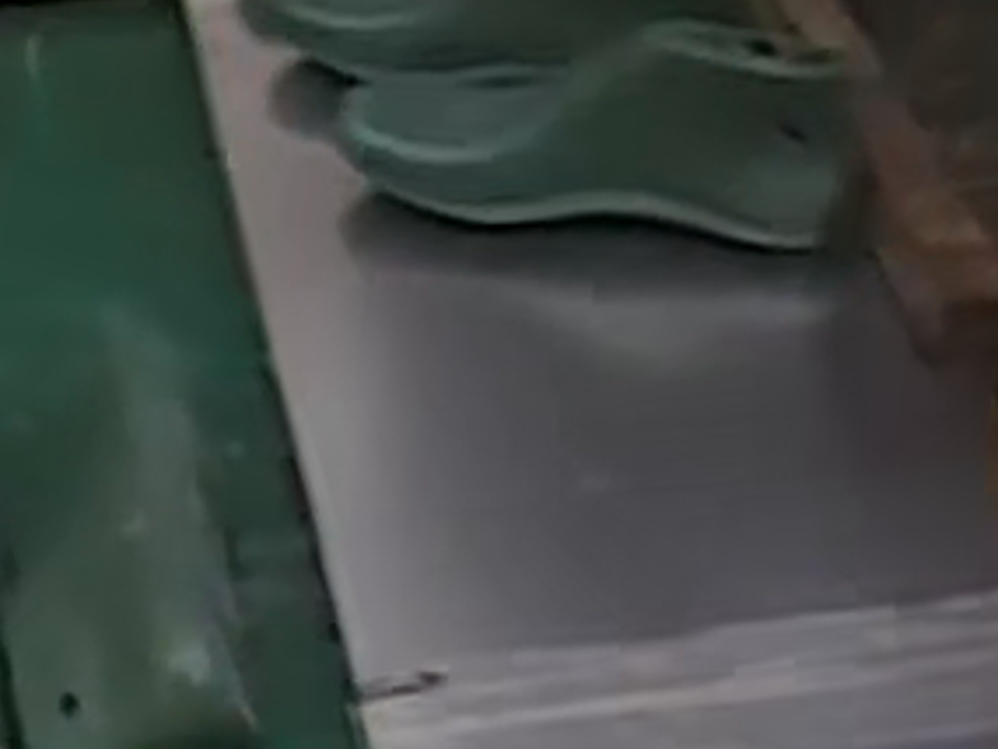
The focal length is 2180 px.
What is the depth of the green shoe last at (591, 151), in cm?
88.2
